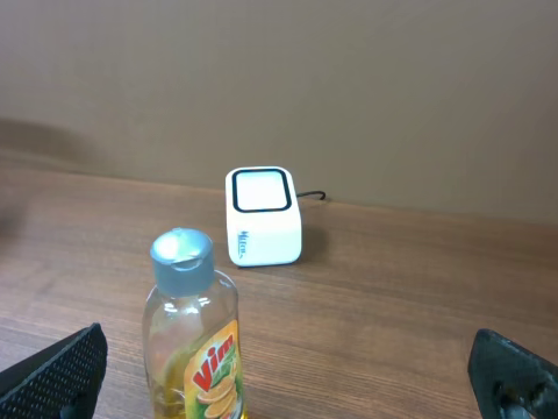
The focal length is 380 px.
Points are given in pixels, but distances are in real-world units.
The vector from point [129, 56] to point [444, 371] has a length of 64.1 centimeters.
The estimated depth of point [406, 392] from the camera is 30.0 centimeters.
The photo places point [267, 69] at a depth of 58.1 centimeters.
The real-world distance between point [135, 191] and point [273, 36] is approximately 36.0 centimeters.
